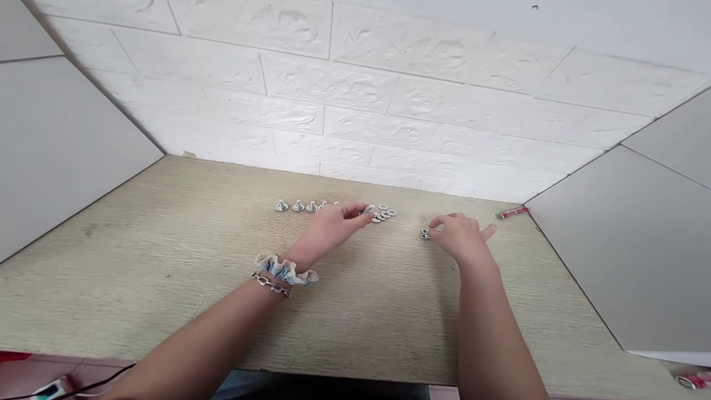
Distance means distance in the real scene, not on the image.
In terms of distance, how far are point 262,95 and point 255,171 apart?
0.22 m

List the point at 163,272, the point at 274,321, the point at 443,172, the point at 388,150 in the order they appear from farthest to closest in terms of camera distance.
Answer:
the point at 443,172
the point at 388,150
the point at 163,272
the point at 274,321

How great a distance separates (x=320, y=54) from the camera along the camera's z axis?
279 millimetres

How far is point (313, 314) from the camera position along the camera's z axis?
285mm

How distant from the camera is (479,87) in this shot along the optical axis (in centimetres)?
30.3

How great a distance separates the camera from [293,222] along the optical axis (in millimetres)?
390

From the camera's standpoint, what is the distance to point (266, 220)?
0.39m

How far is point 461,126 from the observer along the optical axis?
14.26 inches

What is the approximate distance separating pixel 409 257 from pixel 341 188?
23.5 cm

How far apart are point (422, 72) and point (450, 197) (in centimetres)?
35.7

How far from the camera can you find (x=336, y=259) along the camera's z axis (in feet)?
1.12

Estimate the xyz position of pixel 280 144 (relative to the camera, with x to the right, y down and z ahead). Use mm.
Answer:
(-153, -149, 433)

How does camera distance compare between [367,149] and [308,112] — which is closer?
[308,112]

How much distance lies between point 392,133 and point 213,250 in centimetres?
38.7

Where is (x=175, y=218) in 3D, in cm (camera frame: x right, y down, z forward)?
(-30.4, 4.2, 36.6)

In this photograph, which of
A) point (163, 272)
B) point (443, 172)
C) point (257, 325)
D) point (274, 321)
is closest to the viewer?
point (257, 325)

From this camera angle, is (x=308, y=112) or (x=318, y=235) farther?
(x=308, y=112)

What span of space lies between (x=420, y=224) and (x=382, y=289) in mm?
182

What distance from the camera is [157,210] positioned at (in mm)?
375

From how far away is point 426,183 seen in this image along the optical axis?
503 mm

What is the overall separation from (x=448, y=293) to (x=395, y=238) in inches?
5.21

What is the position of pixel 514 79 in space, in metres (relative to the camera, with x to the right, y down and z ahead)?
(0.222, -0.222, 0.289)

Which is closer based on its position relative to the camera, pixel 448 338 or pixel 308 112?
pixel 448 338
